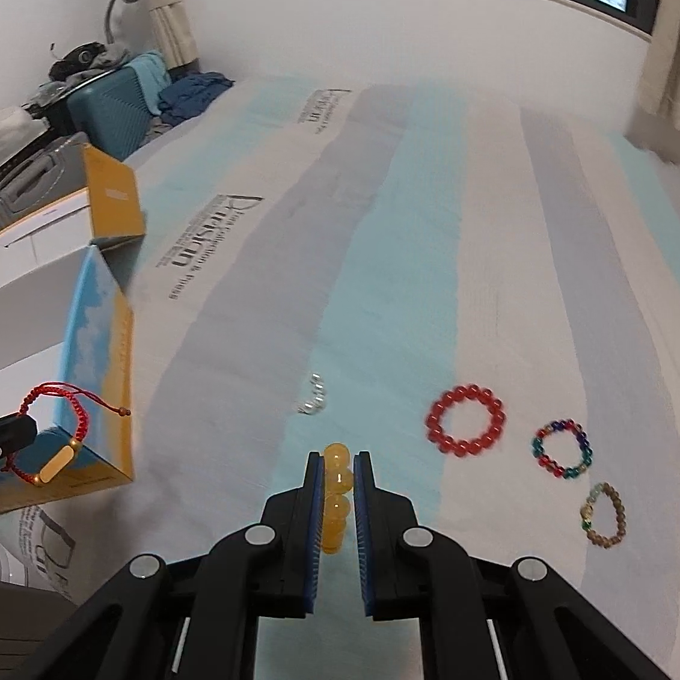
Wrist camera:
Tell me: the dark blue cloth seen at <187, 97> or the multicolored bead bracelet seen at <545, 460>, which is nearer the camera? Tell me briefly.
Closer: the multicolored bead bracelet
